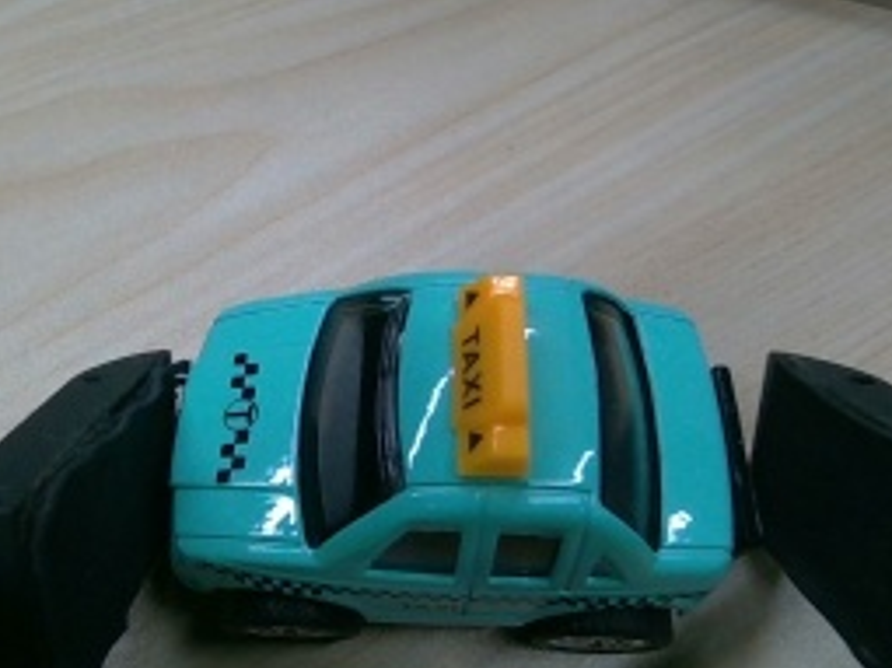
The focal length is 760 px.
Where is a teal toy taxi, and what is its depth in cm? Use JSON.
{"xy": [456, 463], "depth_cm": 6.5}
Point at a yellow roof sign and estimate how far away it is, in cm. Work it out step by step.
Position in the image: (491, 386)
Edge pixels: (491, 278), (491, 473)
Span in pixels = 473 − 278 = 195 px
Physical span ≈ 1.8 cm
Depth = focal length × physical span / span in pixels = 760 × 1.8 / 195 = 7.0 cm
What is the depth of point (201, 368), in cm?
8.1
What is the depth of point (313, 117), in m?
0.137
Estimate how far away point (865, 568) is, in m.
0.072
